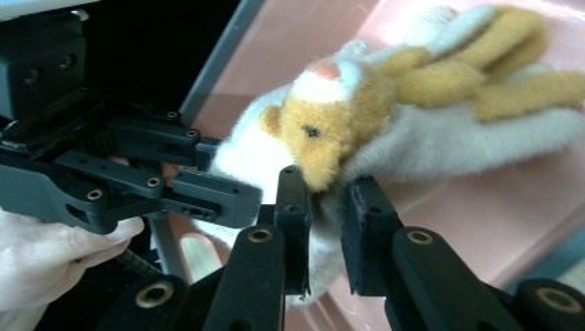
Is the separation between point <315, 184> and the camera under 0.2 m? Yes
Point <220, 145> is how far from point <315, 184>? (Unit: m) Round it. 0.08
Guess how far point <236, 149> is from the lens. (Unit: m) Round it. 0.14
